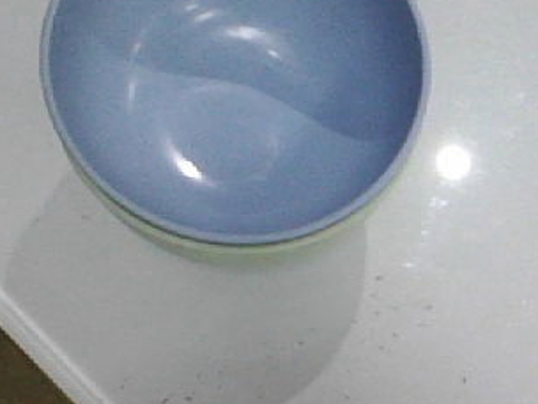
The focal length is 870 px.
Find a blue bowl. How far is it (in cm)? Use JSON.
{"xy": [234, 46], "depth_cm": 36.1}
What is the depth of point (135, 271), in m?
0.351
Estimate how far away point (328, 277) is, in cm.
35.5
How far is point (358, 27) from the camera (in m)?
0.343
